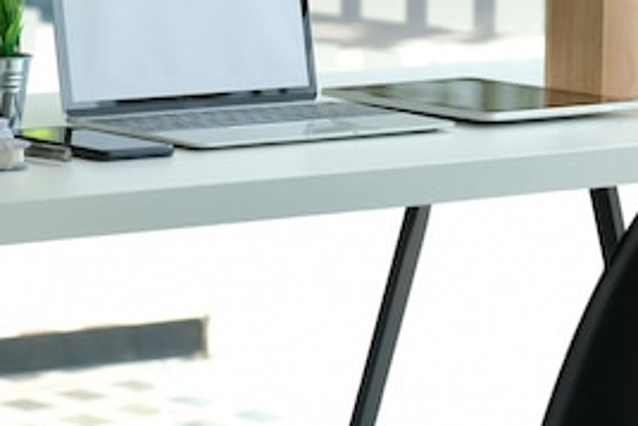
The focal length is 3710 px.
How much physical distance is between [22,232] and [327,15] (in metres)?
5.35

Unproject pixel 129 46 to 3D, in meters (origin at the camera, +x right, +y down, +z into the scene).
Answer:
(-0.20, -0.17, 3.82)

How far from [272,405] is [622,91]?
9.13ft

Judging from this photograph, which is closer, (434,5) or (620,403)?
(620,403)

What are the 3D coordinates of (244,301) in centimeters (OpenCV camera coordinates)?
(-16, 19, 814)

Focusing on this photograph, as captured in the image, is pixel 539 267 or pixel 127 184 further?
pixel 539 267

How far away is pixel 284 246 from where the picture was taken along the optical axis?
28.0 ft

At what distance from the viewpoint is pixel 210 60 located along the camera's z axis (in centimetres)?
391

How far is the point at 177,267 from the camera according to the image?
8.14 metres

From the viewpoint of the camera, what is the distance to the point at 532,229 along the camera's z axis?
8521 millimetres

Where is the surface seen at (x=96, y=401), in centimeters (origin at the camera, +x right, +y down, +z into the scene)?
(-42, 36, 701)

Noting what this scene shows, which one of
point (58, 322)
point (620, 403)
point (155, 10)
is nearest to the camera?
point (620, 403)

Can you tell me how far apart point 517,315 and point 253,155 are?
15.0ft

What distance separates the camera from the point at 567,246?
844 centimetres

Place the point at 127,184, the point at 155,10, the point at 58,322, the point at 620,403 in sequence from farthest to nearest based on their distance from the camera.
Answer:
the point at 58,322 → the point at 155,10 → the point at 127,184 → the point at 620,403

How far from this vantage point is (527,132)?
12.5ft

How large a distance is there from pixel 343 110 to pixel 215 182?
70 centimetres

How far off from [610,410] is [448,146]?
94 cm

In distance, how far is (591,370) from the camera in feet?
8.84

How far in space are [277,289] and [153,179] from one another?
5.04 meters

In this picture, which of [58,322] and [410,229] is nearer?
[410,229]

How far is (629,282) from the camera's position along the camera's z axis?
2.66 m

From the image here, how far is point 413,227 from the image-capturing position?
447 centimetres
